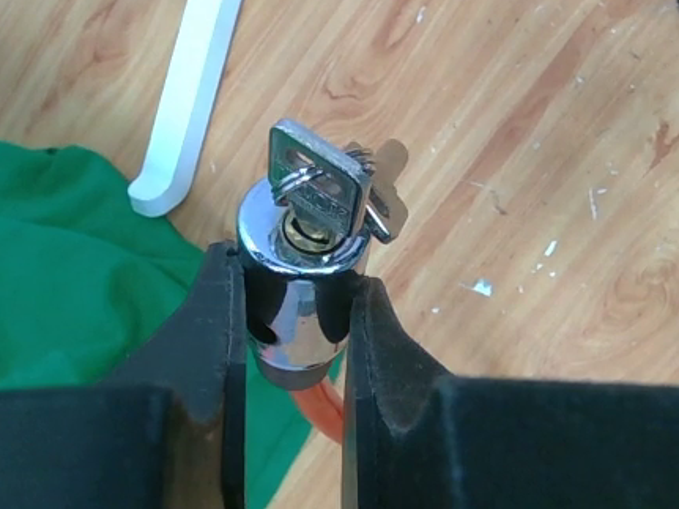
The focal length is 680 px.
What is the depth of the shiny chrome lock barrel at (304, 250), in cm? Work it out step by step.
Physical size ≈ 2.3 cm
Edges: (237, 222), (362, 274)
Size in the image = √((362 - 237)² + (274 - 222)²) = 135 px
Distance = focal length × physical size / size in the image = 680 × 2.3 / 135 = 11.6 cm
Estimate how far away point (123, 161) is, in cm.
49.0
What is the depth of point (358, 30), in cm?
41.4
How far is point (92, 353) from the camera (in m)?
0.31
